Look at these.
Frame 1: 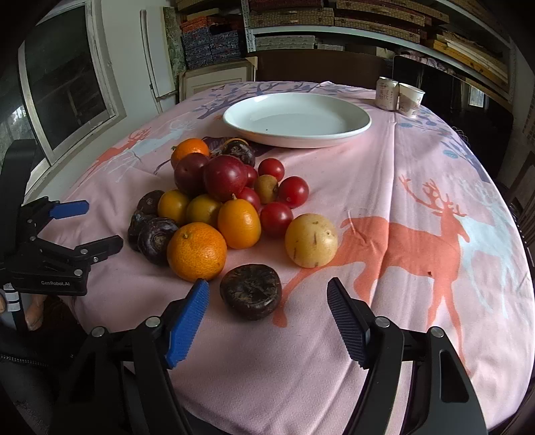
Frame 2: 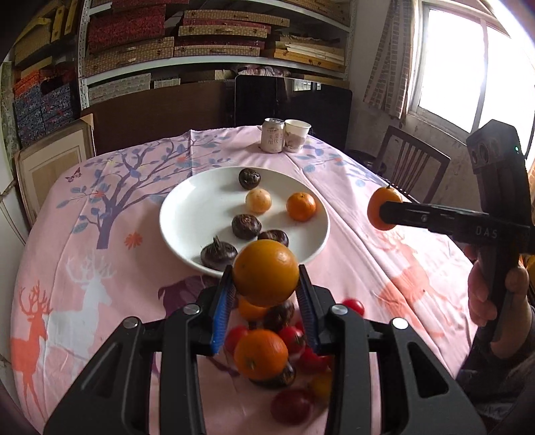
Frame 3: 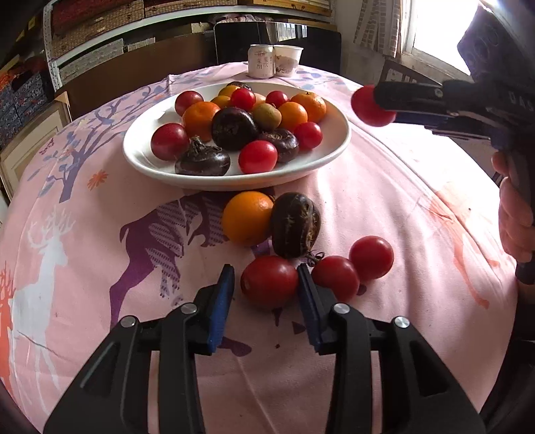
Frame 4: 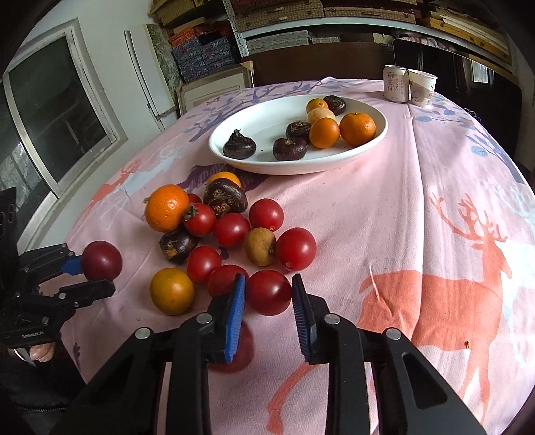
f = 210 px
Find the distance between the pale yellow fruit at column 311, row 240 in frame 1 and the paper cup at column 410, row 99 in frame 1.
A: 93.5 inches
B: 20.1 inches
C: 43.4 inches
B
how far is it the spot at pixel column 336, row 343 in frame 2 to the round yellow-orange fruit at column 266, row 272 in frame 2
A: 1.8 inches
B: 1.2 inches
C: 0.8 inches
A
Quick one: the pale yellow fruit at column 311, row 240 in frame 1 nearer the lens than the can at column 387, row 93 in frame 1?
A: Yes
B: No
A
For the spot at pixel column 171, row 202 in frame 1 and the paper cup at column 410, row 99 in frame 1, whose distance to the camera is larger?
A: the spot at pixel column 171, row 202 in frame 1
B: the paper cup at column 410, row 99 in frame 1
B
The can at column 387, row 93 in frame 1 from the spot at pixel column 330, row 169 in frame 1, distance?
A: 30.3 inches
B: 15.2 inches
B
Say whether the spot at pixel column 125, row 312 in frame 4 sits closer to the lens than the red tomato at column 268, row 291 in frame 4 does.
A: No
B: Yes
A
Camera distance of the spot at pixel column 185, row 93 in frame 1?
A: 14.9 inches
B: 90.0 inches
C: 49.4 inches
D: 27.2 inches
C
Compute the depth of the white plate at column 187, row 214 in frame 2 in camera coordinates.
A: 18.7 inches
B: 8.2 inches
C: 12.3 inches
C
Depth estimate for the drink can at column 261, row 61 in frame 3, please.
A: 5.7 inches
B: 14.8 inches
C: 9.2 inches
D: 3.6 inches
B
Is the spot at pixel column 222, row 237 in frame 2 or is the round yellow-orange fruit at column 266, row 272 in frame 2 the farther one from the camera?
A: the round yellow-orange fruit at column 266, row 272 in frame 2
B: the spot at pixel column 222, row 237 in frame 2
B
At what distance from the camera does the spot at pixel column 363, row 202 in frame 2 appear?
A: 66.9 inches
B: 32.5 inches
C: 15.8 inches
C
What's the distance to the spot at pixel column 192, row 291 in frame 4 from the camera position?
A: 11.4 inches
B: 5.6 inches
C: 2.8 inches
B
